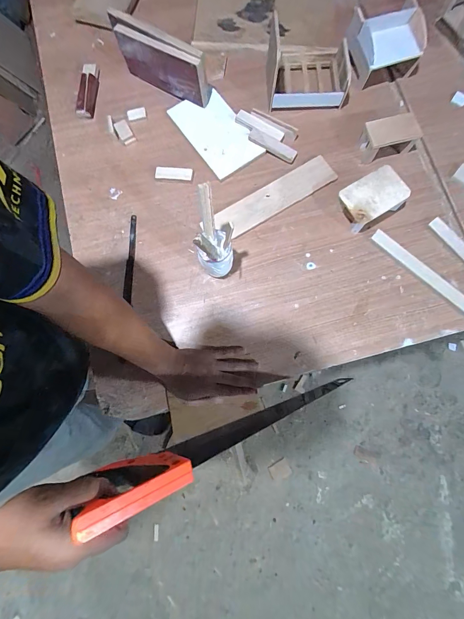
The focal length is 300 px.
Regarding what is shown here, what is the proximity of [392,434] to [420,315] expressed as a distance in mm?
868

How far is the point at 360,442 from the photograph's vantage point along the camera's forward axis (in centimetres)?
121.8

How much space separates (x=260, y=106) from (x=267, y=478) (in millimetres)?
1264

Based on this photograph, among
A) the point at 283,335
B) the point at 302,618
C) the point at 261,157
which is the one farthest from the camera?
the point at 302,618

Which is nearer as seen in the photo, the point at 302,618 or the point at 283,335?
the point at 283,335

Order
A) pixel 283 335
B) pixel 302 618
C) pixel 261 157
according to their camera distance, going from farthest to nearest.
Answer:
pixel 302 618 → pixel 261 157 → pixel 283 335

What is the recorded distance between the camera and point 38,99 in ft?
4.638

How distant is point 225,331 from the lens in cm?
58.1

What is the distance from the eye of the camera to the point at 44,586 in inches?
45.19

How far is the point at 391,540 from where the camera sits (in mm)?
1142

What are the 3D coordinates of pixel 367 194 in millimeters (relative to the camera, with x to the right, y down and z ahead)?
(263, -223, 575)

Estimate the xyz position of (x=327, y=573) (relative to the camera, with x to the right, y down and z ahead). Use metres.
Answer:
(0.368, 1.012, 1.135)

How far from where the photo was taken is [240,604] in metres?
1.112

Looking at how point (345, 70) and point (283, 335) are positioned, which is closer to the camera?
point (283, 335)

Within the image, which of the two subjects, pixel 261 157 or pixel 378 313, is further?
pixel 261 157

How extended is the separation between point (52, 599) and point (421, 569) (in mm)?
1403

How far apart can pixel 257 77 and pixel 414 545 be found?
5.358ft

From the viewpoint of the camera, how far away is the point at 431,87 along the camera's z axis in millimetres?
676

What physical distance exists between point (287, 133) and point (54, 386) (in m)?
0.652

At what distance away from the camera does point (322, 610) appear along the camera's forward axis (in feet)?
3.672

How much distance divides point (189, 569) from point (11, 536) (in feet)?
3.961

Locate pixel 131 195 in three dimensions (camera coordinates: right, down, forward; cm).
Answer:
(-21.7, -24.4, 63.5)

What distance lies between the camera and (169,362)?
0.499 meters
